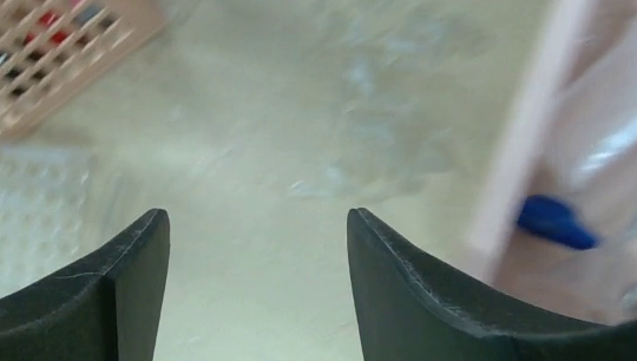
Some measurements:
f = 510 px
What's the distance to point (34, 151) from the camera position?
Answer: 15.3 inches.
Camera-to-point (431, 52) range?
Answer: 14.1 inches.
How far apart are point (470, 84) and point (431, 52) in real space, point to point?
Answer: 1.3 inches.
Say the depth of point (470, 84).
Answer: 14.0 inches.
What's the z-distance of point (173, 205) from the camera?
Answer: 14.7 inches.
